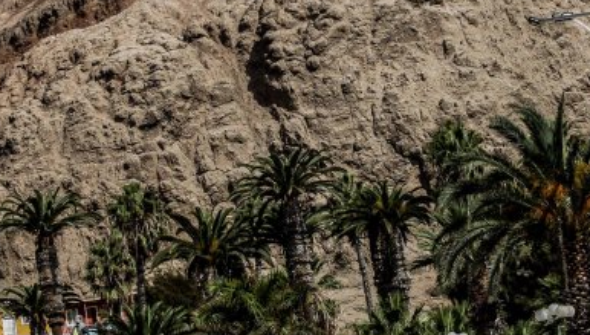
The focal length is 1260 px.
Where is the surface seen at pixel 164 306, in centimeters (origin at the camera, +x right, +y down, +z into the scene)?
(-586, 624, 5744)

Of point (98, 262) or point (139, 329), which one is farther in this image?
point (98, 262)

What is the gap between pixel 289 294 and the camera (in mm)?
48580

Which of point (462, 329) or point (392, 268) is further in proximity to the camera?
point (392, 268)

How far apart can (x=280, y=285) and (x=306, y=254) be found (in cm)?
730

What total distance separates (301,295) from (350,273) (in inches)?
1167

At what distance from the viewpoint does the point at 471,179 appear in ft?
113

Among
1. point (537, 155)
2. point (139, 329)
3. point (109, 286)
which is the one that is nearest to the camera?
point (537, 155)

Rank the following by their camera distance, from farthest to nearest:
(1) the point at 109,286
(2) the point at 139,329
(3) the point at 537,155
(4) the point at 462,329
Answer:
(1) the point at 109,286 > (2) the point at 139,329 > (4) the point at 462,329 > (3) the point at 537,155

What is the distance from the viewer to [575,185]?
31.9m

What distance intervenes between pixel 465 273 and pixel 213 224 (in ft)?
74.4

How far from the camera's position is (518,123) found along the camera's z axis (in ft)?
260

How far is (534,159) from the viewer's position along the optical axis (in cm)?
3199

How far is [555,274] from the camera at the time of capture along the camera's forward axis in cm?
4805

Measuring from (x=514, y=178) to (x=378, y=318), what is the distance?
18021mm

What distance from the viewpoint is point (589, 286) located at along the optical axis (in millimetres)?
32914

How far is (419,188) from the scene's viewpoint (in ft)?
257

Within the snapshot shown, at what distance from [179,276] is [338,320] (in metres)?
10.0

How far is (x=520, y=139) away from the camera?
106 ft

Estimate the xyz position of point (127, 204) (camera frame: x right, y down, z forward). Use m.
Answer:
(-8.99, 1.96, 68.56)

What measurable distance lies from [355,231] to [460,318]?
10992 mm

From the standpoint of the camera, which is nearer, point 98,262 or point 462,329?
point 462,329

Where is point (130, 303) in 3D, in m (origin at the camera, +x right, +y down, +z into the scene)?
(-9.13, 7.56, 71.25)
